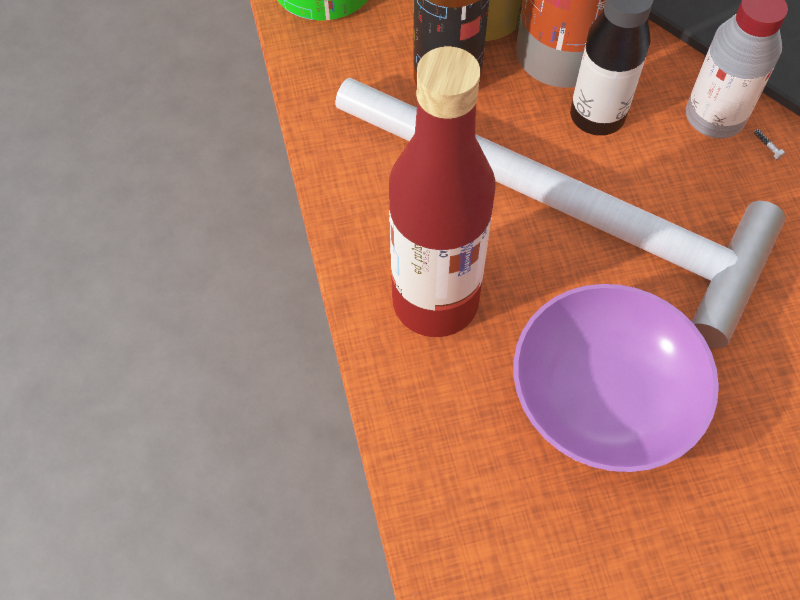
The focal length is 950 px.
Q: How distant is the bolt at (770, 145) from the bottle at (737, 68) in centimeters?
A: Roughly 8.2 centimeters in a straight line.
Q: how far away is point (236, 278) from point (482, 62)
Use centimeters.
A: It's about 85.3 centimeters.
Q: What's the distance to the bottle at (737, 68) from the camera position in centimeters?
A: Estimated at 65.2 centimeters.
Q: Which is closer to where the photo was taken from, point (236, 278) or the bolt at (770, 145)?
A: That would be the bolt at (770, 145).
Q: Estimate how far from the lens point (274, 554) is. Use centimeters.
A: I'd estimate 130.1 centimeters.
Q: How far back from the lens is point (482, 62) in centimeters?
A: 72.6 centimeters from the camera.
